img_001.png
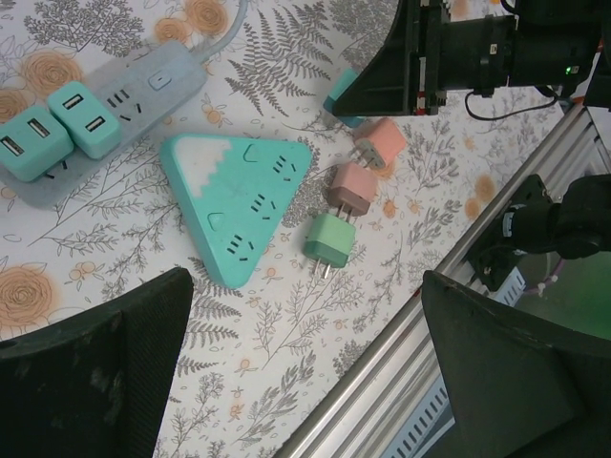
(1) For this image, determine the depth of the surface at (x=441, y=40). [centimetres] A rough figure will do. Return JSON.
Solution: {"answer_cm": 31}
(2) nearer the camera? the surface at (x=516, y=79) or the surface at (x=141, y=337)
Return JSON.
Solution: {"answer": "surface at (x=141, y=337)"}
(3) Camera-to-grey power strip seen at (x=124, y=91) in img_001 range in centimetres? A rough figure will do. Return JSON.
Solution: {"answer_cm": 29}
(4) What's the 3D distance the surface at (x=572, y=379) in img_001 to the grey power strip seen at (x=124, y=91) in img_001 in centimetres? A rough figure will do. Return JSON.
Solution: {"answer_cm": 32}
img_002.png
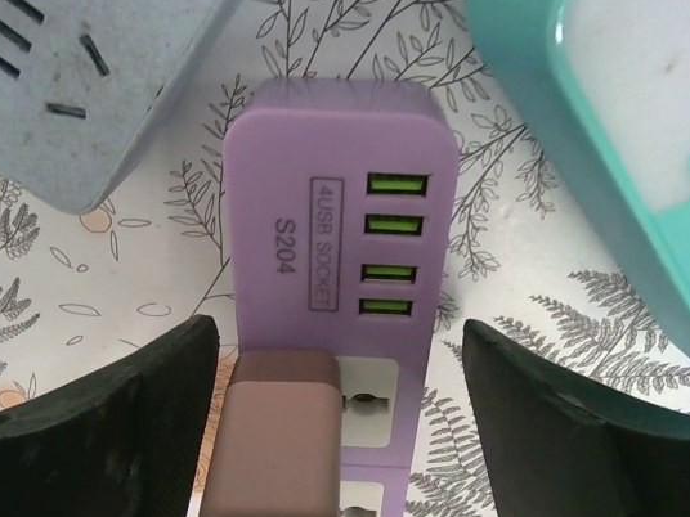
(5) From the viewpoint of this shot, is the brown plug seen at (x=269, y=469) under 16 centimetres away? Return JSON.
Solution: {"answer": true}
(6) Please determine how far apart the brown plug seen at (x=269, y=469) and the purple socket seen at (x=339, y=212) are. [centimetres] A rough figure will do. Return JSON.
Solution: {"answer_cm": 5}
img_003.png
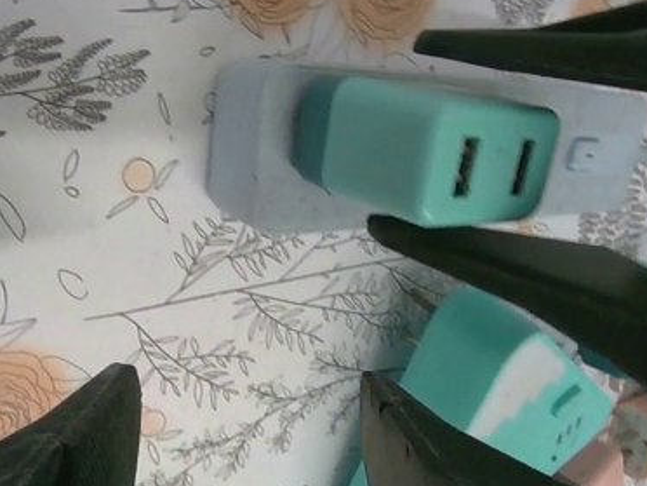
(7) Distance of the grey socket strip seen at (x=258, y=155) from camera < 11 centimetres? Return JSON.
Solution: {"answer": false}
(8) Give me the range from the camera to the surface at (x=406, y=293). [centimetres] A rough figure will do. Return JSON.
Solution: {"answer_cm": 26}
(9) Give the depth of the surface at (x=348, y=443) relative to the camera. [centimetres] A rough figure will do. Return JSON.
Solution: {"answer_cm": 26}
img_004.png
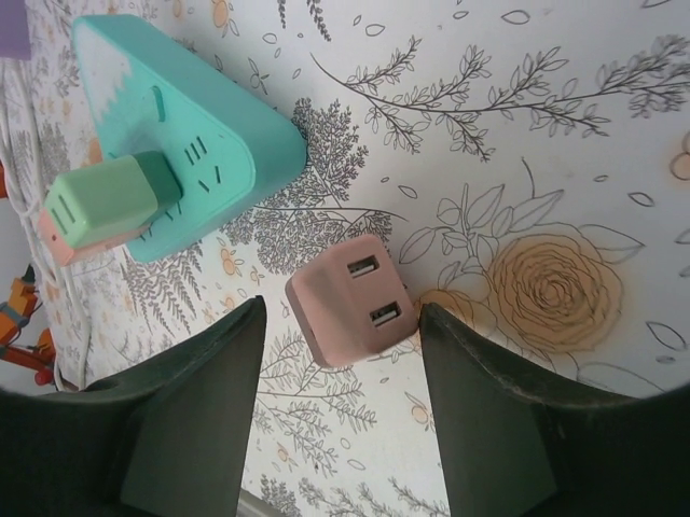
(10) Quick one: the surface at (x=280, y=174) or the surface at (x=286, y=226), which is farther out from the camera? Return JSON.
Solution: {"answer": "surface at (x=286, y=226)"}
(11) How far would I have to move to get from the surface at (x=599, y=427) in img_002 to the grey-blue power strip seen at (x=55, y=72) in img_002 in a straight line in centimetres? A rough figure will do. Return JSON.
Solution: {"answer_cm": 11}
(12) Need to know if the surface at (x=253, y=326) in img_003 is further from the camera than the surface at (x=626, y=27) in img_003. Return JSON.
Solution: {"answer": true}
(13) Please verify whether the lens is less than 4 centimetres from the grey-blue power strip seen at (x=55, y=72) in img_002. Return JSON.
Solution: {"answer": false}
